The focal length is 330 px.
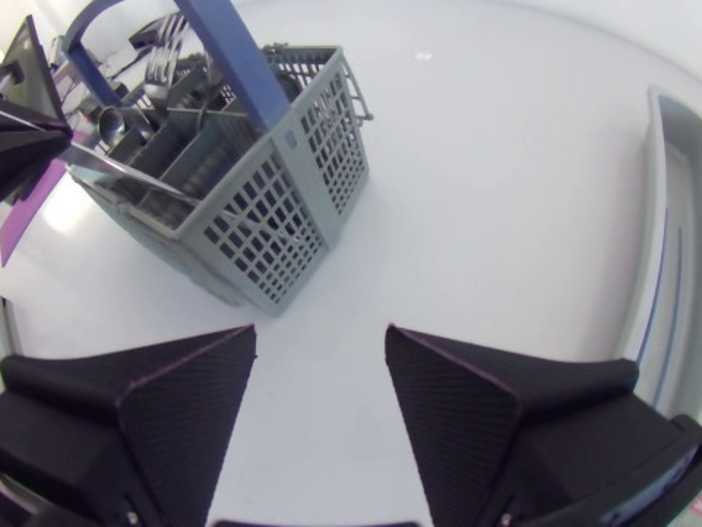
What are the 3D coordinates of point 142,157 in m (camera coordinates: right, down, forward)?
(-0.144, -0.073, 0.190)

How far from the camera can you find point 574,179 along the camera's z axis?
227mm

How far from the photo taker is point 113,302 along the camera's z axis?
0.897 feet

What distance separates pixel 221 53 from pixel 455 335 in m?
0.197

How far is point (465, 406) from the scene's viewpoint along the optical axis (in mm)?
68

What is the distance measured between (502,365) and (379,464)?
143 mm

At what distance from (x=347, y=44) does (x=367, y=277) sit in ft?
1.196

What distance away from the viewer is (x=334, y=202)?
223mm

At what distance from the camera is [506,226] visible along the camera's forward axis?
224mm

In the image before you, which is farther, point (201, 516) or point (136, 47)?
point (136, 47)

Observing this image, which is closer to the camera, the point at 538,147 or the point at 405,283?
the point at 405,283

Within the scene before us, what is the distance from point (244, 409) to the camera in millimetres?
202

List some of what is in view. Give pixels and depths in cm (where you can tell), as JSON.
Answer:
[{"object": "organizer", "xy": [689, 220]}, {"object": "basket", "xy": [287, 192], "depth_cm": 17.4}]

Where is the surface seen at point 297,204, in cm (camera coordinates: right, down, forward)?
(-3.0, -3.4, 18.7)

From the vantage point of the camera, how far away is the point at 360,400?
0.192m

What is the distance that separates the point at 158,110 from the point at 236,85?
11.6 centimetres

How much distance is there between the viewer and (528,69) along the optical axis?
0.303 meters
